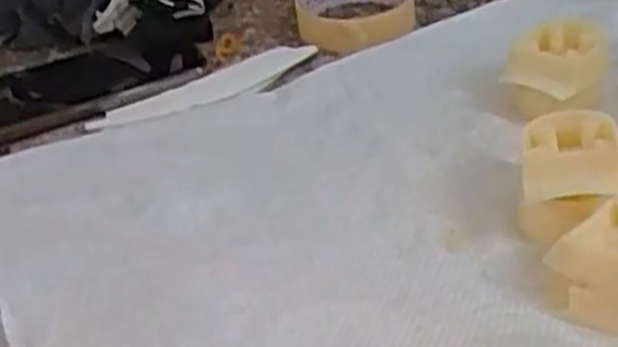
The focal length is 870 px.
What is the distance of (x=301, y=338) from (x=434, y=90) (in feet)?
0.757

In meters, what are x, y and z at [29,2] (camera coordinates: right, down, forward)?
(-0.197, -0.120, 0.621)

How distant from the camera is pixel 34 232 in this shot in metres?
0.445

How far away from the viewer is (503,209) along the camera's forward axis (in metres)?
0.434

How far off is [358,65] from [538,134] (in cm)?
17.7

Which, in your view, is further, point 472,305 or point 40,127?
point 40,127

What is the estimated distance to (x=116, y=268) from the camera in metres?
0.416

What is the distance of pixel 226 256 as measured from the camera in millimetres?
420

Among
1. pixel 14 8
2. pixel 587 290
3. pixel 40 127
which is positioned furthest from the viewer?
pixel 14 8

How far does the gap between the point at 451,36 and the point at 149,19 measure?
0.207 meters

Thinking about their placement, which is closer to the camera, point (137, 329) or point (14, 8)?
point (137, 329)

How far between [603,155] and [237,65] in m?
0.279

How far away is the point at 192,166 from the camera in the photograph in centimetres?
49.0

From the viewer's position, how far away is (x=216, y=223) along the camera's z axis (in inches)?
17.46

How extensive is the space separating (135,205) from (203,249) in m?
0.055

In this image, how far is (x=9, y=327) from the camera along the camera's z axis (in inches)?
15.90

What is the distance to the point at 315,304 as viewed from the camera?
0.385 m

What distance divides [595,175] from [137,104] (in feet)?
0.982

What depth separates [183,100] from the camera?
22.02 inches

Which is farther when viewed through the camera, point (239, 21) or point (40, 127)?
point (239, 21)

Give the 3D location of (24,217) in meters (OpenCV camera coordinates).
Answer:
(-0.145, 0.023, 0.455)

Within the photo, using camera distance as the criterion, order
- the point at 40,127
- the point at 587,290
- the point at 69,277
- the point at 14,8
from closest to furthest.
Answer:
the point at 587,290 → the point at 69,277 → the point at 40,127 → the point at 14,8

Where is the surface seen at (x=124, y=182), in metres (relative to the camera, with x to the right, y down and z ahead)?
(-0.100, 0.005, 0.478)
